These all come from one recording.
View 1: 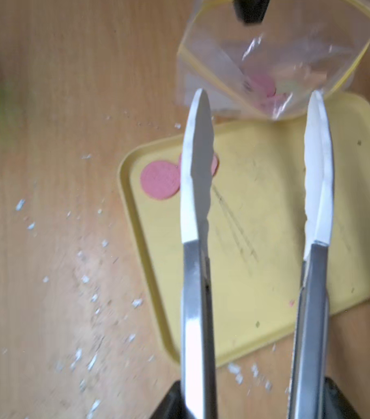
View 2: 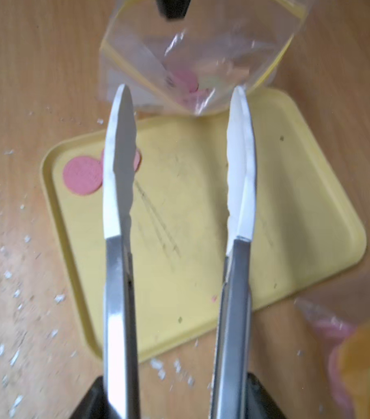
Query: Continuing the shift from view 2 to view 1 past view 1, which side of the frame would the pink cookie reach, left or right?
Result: right
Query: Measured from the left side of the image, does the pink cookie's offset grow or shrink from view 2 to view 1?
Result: grow
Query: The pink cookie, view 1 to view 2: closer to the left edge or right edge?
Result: left edge
